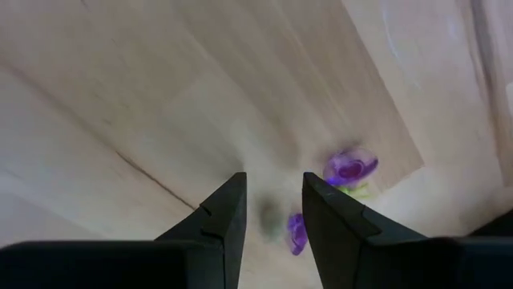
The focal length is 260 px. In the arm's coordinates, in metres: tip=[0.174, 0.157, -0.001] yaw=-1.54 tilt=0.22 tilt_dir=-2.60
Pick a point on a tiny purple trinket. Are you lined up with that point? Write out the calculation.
Tiny purple trinket: at (351, 164)
Going straight down, the gripper lands at: (277, 177)
Offset right in the image ≈ 0.032 m
Offset up in the image ≈ 0.005 m
Image right, in the arm's axes = (cos(yaw), sin(yaw)) = (cos(-1.54), sin(-1.54)) = (0.031, -1.000)
Image up, in the arm's axes = (-sin(yaw), cos(yaw)) = (1.000, 0.031)
Move = offset right × image right + offset up × image up = 0.032 × (0.031, -1.000) + 0.005 × (1.000, 0.031) = (0.006, -0.032) m
New position = tip + move = (0.174, 0.157) + (0.006, -0.032) = (0.180, 0.125) m
Distance to move = √(0.006² + (-0.032)²) = 0.033 m
Lined up (within 0.02 m)? 0.033 ≥ 0.02, so no
